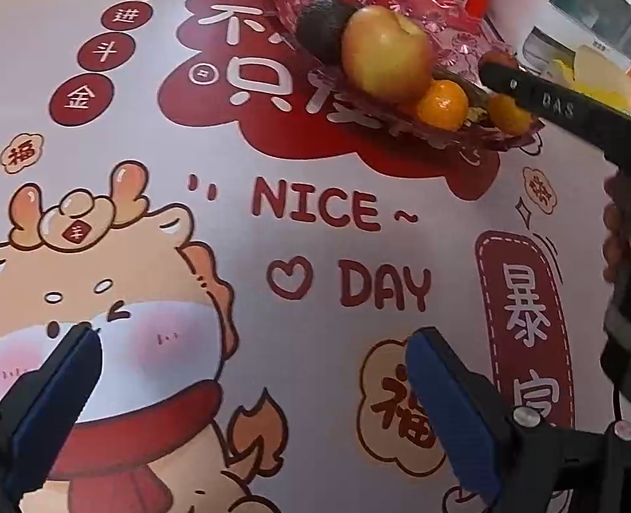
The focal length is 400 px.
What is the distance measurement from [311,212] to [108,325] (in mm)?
150

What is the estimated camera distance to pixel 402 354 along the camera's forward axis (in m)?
0.245

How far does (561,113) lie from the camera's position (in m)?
0.152

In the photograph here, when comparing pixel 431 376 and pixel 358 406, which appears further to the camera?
pixel 358 406

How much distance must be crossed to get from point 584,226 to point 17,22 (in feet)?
2.137

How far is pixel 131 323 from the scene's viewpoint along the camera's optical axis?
0.204 meters

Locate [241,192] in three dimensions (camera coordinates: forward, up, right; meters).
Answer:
(0.262, 0.043, -0.049)

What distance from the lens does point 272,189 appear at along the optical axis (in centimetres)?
27.0

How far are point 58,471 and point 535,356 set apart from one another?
328 mm

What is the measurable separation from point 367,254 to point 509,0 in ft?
1.598

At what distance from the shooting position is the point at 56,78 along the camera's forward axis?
0.262 m

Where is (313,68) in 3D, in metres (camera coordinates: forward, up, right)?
(0.244, 0.123, 0.002)

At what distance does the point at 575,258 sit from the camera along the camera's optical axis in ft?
1.108

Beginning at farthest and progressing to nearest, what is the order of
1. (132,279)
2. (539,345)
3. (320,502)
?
(539,345) > (132,279) > (320,502)

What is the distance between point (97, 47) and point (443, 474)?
0.438 m

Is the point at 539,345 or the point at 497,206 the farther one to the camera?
the point at 497,206

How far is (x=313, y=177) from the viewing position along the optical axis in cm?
28.4

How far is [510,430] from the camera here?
76 mm

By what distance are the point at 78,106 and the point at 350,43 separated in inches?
8.32

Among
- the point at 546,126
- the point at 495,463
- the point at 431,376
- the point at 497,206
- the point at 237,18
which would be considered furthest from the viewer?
the point at 546,126

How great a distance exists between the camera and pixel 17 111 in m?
0.237

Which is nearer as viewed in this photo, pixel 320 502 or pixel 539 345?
pixel 320 502

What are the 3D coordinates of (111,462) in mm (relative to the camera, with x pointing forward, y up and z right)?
(169, -111, -100)
